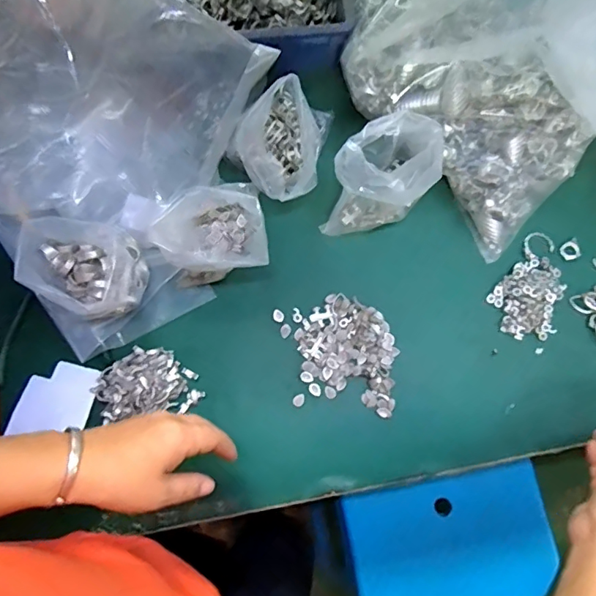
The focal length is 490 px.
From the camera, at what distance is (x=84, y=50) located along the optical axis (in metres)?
0.508

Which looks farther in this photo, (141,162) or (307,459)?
(141,162)

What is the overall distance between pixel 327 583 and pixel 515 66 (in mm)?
1010

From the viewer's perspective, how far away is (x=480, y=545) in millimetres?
697

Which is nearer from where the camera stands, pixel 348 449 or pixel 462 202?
pixel 348 449

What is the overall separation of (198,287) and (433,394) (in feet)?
0.889

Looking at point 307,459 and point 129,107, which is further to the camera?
point 129,107

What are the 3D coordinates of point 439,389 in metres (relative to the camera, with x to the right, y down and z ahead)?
(0.145, 0.094, 0.501)

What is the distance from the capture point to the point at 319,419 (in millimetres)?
497

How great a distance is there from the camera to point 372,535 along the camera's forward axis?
2.309ft

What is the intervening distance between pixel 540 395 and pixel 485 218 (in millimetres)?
192

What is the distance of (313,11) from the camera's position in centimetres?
55.9

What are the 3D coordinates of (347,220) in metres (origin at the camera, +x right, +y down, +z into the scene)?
(0.055, -0.086, 0.543)

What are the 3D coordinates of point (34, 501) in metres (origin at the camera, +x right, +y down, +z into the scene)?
(-0.166, 0.127, 0.308)

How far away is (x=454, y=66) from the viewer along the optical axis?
479 mm

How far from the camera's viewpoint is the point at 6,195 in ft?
1.628

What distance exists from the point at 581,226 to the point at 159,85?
1.611 ft

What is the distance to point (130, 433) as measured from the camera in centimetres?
34.8

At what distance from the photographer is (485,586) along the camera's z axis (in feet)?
2.245

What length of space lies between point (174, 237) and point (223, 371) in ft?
0.477

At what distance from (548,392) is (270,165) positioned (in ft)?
1.216
